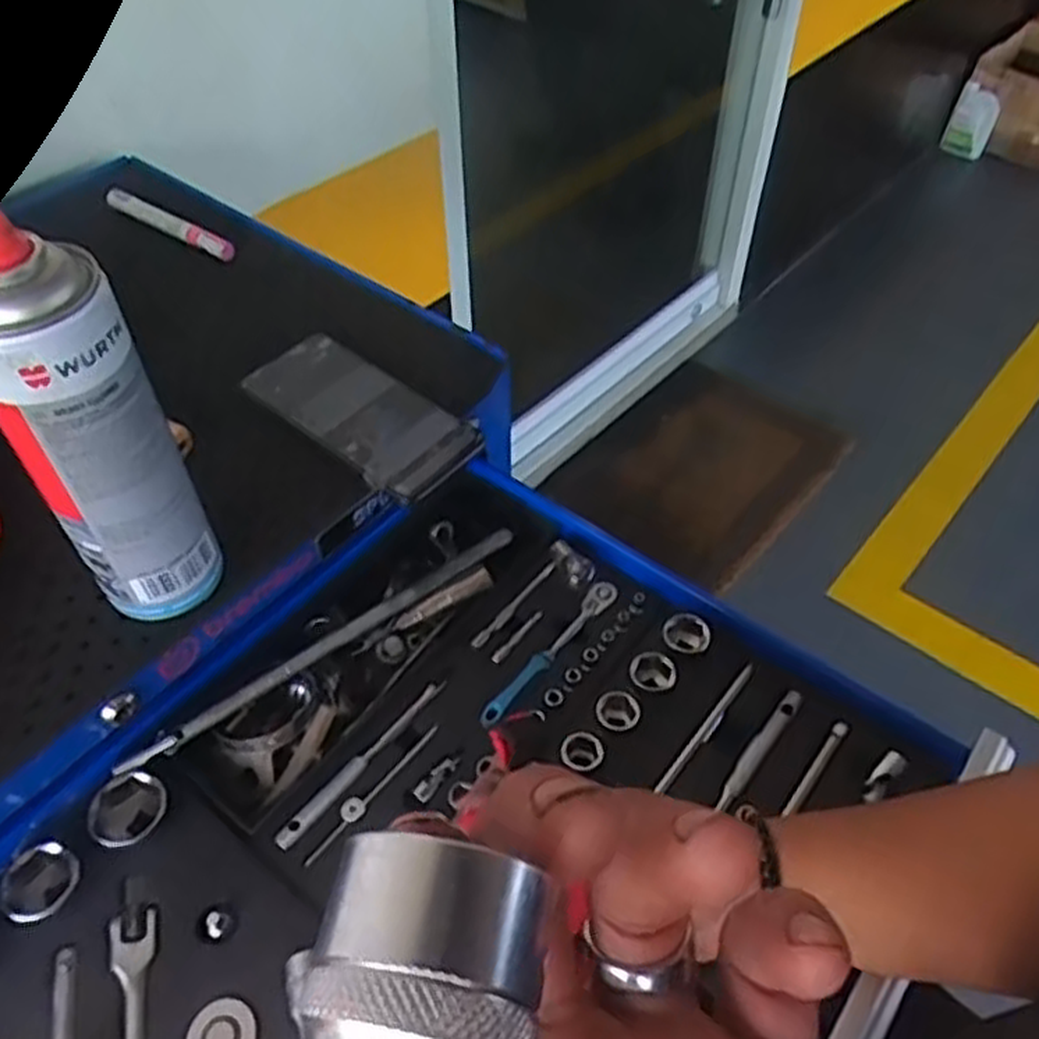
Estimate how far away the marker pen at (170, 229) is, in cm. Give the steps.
Edges: (106, 194), (234, 255)
Actual size across the view ≈ 11.8 cm
Apparent size = √((234 - 106)² + (255 - 194)²) = 142 px
Focal length ≈ 860 px
Depth = focal length · actual size / apparent size = 860 · 11.8 / 142 = 71.5 cm
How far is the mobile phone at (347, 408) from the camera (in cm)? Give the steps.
Edges: (263, 365), (446, 477)
Actual size across the view ≈ 14.3 cm
Apparent size = √((446 - 263)² + (477 - 365)²) = 215 px
Depth = focal length · actual size / apparent size = 860 · 14.3 / 215 = 57.2 cm
